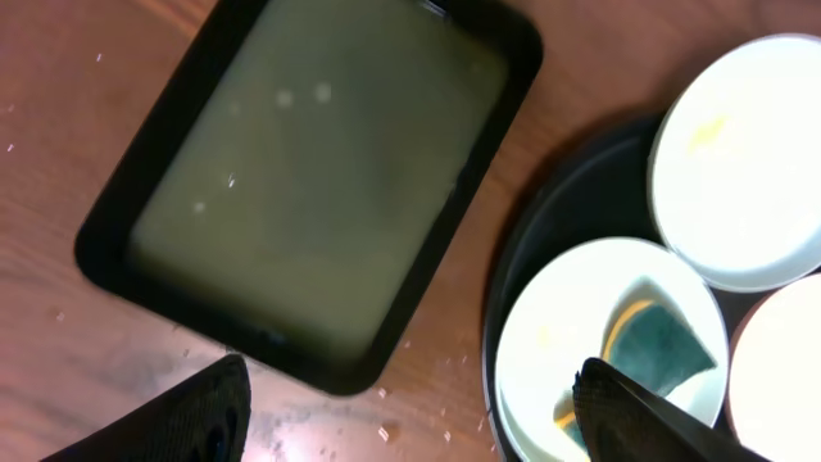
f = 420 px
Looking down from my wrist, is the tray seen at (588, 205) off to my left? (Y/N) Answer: N.
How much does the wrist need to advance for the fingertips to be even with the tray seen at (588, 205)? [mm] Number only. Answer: 221
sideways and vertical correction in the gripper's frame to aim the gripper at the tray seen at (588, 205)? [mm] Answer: right: 132, then down: 49
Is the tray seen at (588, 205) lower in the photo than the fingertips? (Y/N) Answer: N.
